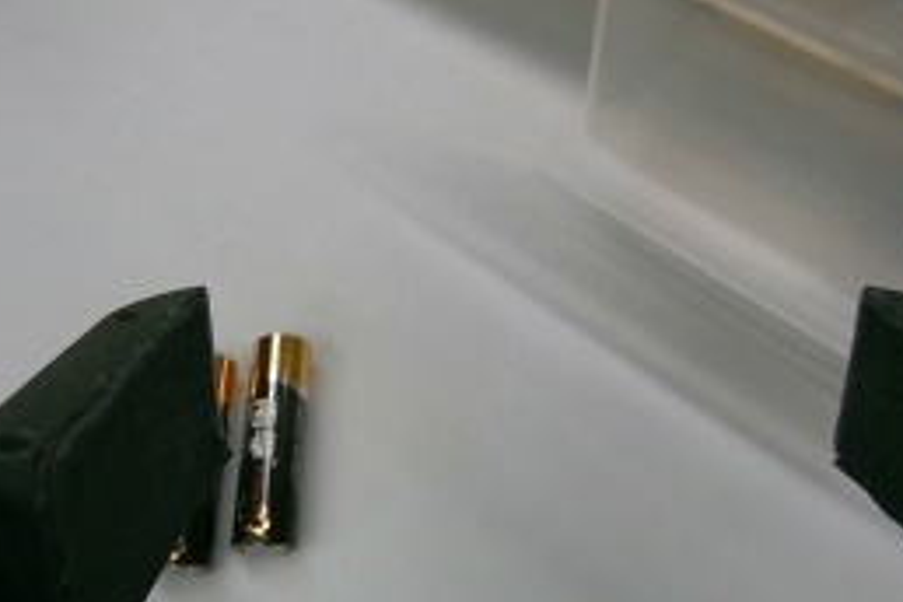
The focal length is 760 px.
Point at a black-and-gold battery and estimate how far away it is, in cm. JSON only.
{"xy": [267, 484], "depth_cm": 16.8}
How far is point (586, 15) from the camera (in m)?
0.250
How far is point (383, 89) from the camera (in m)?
0.238
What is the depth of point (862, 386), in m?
0.093
